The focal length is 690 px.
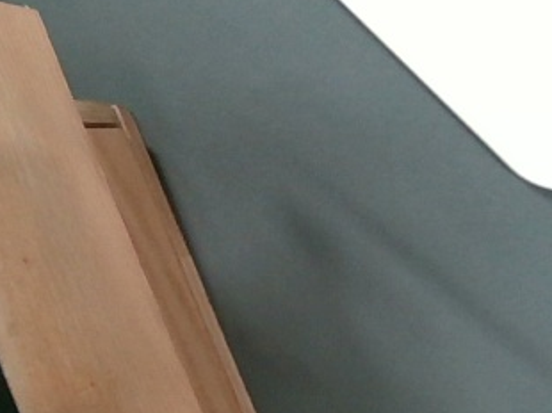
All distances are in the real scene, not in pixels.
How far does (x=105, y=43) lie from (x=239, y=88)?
0.330ft

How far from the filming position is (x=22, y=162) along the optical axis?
209 millimetres

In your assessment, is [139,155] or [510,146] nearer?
[510,146]

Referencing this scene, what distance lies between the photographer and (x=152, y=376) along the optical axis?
0.217 meters

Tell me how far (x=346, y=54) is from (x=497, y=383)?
19.0 cm

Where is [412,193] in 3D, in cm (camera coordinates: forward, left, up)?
(36.7, -7.1, 0.6)

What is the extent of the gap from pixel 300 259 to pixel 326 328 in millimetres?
43

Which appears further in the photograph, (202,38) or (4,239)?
(202,38)

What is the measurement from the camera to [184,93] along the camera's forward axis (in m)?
0.422

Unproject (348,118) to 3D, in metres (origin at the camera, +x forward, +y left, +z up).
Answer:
(0.379, -0.038, 0.047)

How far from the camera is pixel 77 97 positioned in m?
0.455

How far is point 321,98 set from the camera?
38.5 centimetres

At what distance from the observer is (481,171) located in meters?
0.350

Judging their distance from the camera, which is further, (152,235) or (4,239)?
(152,235)

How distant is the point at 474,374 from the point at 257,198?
156mm

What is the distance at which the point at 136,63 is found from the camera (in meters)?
0.435

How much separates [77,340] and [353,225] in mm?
213

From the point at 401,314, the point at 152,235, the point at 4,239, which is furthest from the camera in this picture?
the point at 152,235

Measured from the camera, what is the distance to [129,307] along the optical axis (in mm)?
221

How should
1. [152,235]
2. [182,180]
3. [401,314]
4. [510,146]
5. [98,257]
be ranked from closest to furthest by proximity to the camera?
[98,257] → [510,146] → [401,314] → [152,235] → [182,180]

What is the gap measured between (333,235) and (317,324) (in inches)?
2.09

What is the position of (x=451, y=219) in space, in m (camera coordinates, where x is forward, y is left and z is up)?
(0.359, -0.089, -0.007)

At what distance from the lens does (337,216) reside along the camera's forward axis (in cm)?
38.6
